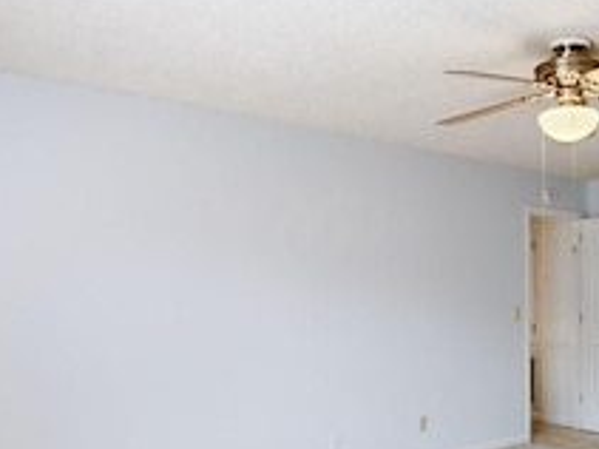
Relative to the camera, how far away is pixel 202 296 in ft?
14.2

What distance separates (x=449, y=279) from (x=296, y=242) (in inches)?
55.2

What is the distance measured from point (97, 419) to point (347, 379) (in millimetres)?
1629

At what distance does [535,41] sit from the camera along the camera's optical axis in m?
2.97

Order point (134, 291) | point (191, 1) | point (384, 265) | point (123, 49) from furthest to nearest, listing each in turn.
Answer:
1. point (384, 265)
2. point (134, 291)
3. point (123, 49)
4. point (191, 1)

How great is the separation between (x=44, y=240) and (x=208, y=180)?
0.98 metres

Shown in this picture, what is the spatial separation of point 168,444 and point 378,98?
225 centimetres

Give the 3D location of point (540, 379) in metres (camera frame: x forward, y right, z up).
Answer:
(6.73, 2.40, -1.53)

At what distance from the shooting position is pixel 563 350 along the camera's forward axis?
6.45m

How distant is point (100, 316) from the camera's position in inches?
158

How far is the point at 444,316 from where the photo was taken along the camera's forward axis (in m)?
5.37

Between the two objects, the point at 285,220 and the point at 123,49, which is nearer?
the point at 123,49

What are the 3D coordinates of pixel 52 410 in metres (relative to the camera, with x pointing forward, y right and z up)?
(3.81, -1.19, -0.95)

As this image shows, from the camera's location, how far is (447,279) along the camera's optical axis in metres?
5.41

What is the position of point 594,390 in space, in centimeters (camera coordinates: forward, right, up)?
(611, 270, -151)

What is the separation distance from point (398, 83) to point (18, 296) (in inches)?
84.5

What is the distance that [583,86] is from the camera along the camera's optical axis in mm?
2769

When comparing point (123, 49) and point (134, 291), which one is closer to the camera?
point (123, 49)

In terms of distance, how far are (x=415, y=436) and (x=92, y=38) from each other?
3383 mm

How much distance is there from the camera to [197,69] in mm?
3673

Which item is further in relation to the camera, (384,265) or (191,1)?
(384,265)

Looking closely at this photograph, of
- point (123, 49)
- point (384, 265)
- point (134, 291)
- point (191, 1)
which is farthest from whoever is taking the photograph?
point (384, 265)

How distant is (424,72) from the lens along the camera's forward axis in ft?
11.5
